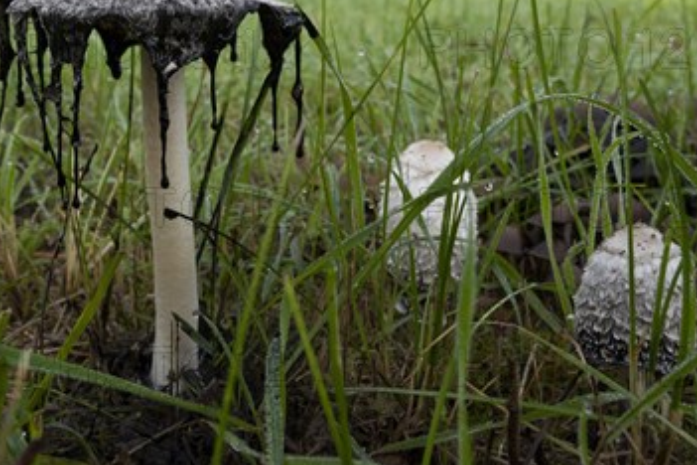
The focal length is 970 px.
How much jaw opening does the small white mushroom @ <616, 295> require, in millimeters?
36 millimeters
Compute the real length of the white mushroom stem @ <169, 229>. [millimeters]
109 millimeters
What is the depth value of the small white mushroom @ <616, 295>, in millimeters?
326 millimeters
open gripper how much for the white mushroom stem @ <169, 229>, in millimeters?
12 millimeters
